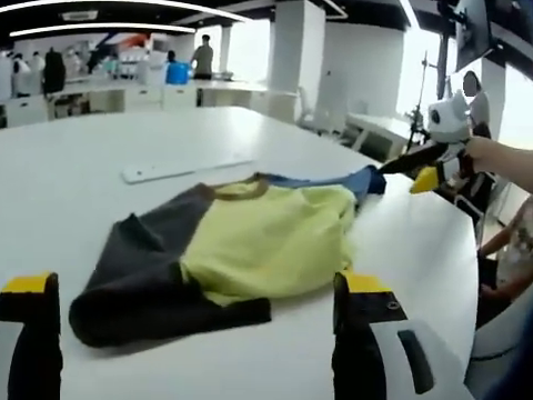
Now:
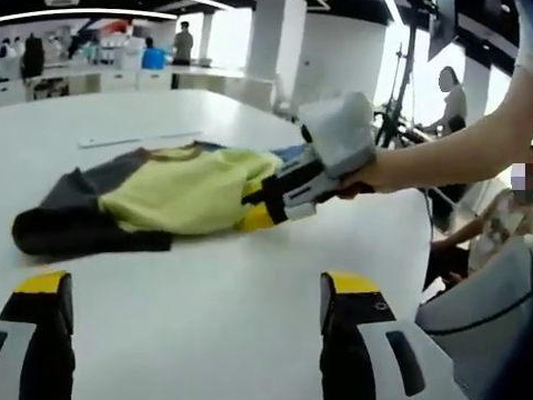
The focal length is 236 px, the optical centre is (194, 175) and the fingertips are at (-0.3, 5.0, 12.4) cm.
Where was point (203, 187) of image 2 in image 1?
[298, 237]
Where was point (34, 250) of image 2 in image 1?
[103, 341]
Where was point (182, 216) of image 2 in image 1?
[284, 276]
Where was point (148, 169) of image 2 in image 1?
[217, 212]
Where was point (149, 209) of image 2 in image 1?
[245, 272]
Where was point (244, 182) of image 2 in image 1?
[337, 228]
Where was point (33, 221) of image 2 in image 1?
[99, 305]
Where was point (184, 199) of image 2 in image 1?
[282, 254]
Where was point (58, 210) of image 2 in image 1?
[131, 288]
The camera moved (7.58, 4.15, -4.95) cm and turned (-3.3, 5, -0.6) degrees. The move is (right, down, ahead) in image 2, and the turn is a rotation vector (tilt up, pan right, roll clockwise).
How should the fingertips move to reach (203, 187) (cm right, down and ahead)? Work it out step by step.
Match in image 1: (298, 237)
Lens distortion: too large to triangulate
Estimated depth: about 27.8 cm
Right of the camera = (x - centre x) * depth / focal length = (203 - 194) * 27.8 / 236 = 1.1 cm
Down from the camera = (y - centre y) * depth / focal length = (187 - 175) * 27.8 / 236 = 1.4 cm
Offset = (right, down, depth) - fingertips = (1.1, 1.4, 27.8) - (-0.3, 5.0, 12.4) = (1.4, -3.6, 15.4) cm
Would the fingertips close on that exact spot? no
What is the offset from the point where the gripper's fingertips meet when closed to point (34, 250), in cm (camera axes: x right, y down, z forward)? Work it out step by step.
Match in image 1: (103, 341)
Lens distortion: too large to triangulate
Estimated depth: about 18.1 cm
Right of the camera: about -15.3 cm
Down from the camera: about 7.2 cm
Offset = (right, down, depth) - fingertips = (-15.3, 7.2, 18.1) - (-0.3, 5.0, 12.4) = (-15.0, 2.2, 5.7) cm
Would the fingertips close on that exact spot? no
